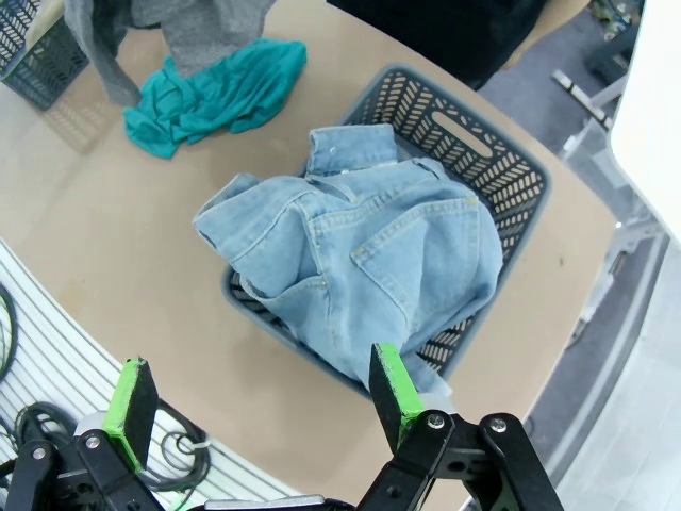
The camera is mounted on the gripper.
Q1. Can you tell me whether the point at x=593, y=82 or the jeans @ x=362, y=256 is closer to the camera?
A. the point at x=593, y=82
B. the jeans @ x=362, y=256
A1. B. the jeans @ x=362, y=256

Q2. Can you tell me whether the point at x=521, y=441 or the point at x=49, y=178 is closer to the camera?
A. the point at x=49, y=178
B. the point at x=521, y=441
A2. B. the point at x=521, y=441

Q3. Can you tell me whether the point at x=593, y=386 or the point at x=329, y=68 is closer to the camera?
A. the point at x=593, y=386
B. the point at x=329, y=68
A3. B. the point at x=329, y=68

